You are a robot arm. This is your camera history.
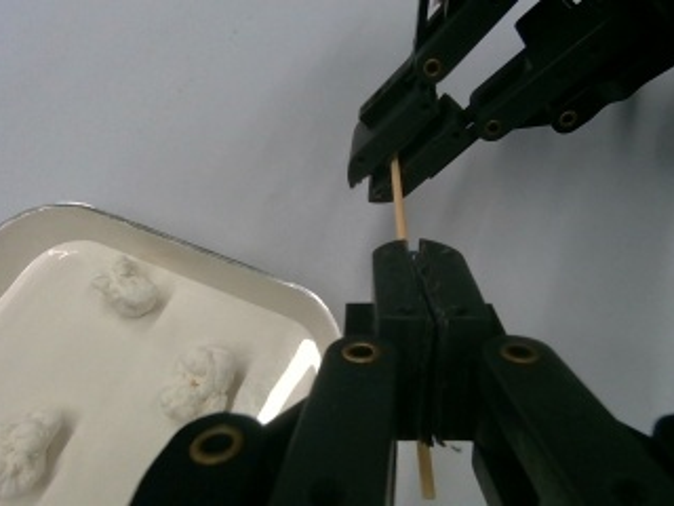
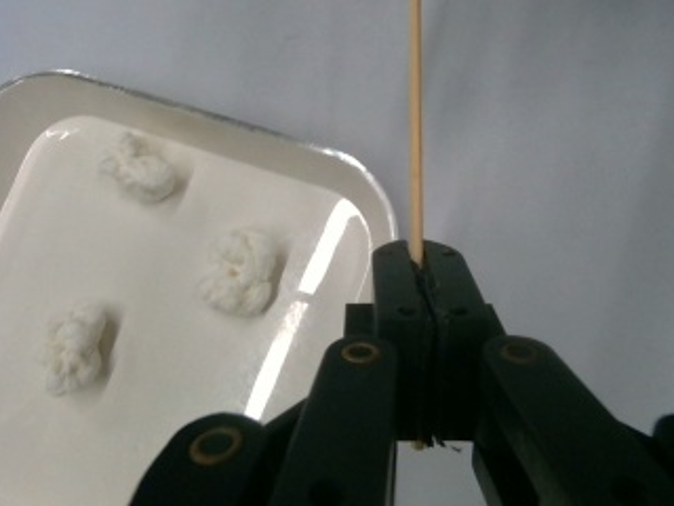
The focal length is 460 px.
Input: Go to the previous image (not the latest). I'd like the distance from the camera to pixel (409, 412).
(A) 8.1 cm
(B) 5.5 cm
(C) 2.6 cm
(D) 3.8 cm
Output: A
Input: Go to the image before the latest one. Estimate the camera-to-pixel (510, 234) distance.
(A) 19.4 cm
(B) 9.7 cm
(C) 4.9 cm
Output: A
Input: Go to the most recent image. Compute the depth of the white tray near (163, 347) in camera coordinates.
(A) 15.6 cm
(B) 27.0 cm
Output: A
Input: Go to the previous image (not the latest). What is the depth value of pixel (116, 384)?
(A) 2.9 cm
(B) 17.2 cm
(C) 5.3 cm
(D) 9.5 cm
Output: B
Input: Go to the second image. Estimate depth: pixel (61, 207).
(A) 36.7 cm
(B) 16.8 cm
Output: B
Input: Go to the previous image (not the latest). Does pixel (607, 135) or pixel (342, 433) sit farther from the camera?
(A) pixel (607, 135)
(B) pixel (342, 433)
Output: A
